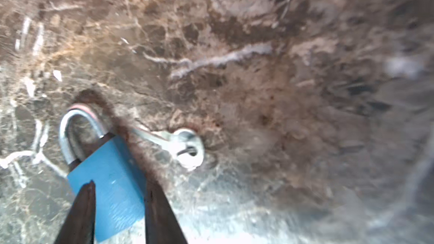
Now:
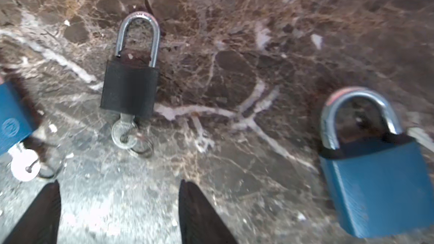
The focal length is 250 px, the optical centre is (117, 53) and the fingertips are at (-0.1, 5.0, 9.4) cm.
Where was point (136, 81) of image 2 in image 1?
out of view
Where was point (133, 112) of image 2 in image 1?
out of view
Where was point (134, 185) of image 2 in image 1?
[1, 222]
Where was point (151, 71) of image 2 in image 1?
out of view
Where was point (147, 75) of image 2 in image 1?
out of view
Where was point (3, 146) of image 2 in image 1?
out of view
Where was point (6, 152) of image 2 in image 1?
out of view
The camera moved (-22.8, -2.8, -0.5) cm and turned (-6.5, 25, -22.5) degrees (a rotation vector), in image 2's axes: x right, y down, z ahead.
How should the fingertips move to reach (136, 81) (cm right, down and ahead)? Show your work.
Match in image 1: out of view, so can't triangulate
Depth by eye: about 14.7 cm
Right of the camera = (x - centre x) * depth / focal length = (136 - 117) * 14.7 / 250 = 1.1 cm
Down from the camera = (y - centre y) * depth / focal length = (81 - 53) * 14.7 / 250 = 1.6 cm
From the fingertips = (right, down, depth) - fingertips = (1.1, 1.6, 14.7) - (-0.1, 5.0, 9.4) = (1.2, -3.4, 5.3) cm
Would closing now pinch that exact spot? no
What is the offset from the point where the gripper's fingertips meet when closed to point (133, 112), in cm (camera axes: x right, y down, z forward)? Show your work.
Match in image 1: out of view, so can't triangulate
Depth by eye: about 14.6 cm
Right of the camera: about 0.9 cm
Down from the camera: about 3.2 cm
From the fingertips = (right, down, depth) - fingertips = (0.9, 3.2, 14.6) - (-0.1, 5.0, 9.4) = (1.0, -1.8, 5.2) cm
Would closing now pinch that exact spot? no
